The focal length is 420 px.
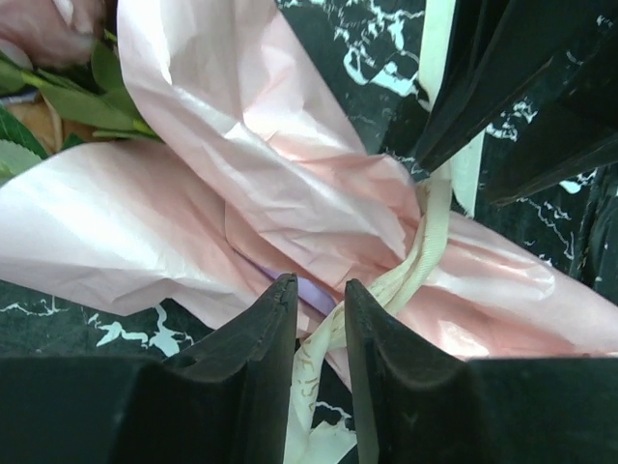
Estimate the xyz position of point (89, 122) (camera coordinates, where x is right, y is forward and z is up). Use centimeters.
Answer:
(-8.1, 15.6, 4.0)

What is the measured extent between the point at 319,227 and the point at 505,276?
0.097 meters

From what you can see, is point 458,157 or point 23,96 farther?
point 458,157

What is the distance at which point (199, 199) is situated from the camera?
178 millimetres

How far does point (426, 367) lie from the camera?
7.1 centimetres

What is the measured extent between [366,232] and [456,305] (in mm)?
87

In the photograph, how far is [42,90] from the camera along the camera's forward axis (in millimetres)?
148

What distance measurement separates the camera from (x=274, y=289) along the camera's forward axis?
12.8cm

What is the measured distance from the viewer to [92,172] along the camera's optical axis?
0.484ft

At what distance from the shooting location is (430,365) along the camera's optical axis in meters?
0.072

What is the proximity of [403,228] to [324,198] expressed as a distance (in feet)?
0.147

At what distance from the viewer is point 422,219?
0.174 m

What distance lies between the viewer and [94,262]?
0.470ft

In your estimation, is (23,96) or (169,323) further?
(169,323)

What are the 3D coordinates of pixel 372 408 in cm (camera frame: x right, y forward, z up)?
(1.2, 7.6, -3.3)

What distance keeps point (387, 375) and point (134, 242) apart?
113 mm

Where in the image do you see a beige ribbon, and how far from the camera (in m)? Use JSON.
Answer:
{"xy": [421, 260], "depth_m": 0.165}

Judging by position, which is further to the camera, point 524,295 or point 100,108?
point 524,295
